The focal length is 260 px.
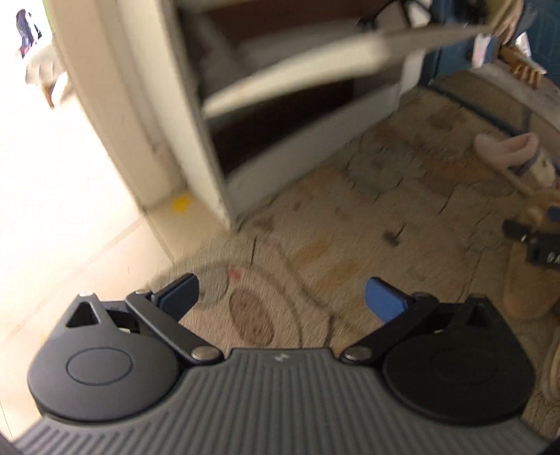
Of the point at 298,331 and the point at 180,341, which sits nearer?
the point at 180,341

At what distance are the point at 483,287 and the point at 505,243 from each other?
11.1 cm

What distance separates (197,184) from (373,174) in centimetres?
29.8

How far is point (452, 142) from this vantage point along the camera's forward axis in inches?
19.06

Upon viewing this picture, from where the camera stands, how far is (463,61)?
2.400 ft

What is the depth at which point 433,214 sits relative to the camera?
1.231 feet

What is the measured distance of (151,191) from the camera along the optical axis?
1.363ft

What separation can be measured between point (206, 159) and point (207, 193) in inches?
3.88

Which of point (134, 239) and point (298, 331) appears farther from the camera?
point (134, 239)

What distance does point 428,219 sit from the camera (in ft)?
1.212

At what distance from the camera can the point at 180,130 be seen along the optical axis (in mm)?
288

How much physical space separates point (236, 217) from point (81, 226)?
1.171 ft

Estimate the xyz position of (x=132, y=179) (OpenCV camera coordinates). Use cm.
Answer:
(-24.7, -6.2, 37.7)

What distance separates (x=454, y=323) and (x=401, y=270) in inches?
11.23

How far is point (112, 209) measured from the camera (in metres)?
0.446

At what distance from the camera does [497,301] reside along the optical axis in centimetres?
27.0

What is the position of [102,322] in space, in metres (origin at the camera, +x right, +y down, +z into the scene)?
(-0.058, 0.034, 0.064)

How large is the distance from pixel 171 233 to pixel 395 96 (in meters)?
0.555

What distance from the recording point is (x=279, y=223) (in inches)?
15.34

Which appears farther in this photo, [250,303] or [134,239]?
[134,239]

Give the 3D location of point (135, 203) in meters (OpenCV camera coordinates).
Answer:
(-0.284, -0.026, 0.449)

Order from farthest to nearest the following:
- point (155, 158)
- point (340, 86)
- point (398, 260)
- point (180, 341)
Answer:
point (340, 86) → point (155, 158) → point (398, 260) → point (180, 341)

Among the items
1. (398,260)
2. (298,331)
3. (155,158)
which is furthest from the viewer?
(155,158)
